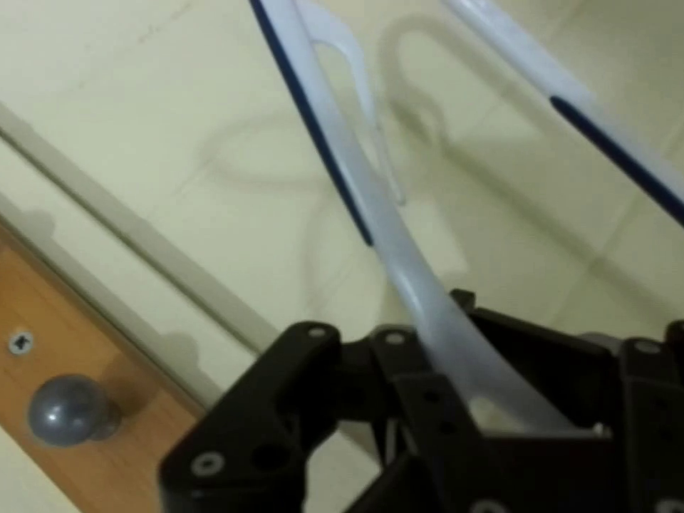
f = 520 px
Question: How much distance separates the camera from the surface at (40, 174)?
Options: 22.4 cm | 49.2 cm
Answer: 22.4 cm

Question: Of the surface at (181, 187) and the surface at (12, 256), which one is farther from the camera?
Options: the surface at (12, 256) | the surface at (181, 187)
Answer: the surface at (181, 187)

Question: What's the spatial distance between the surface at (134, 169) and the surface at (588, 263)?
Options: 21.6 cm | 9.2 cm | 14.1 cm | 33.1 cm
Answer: 21.6 cm

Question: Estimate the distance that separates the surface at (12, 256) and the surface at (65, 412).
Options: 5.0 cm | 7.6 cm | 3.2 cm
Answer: 7.6 cm

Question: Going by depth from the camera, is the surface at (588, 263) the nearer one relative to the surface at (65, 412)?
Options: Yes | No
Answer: No

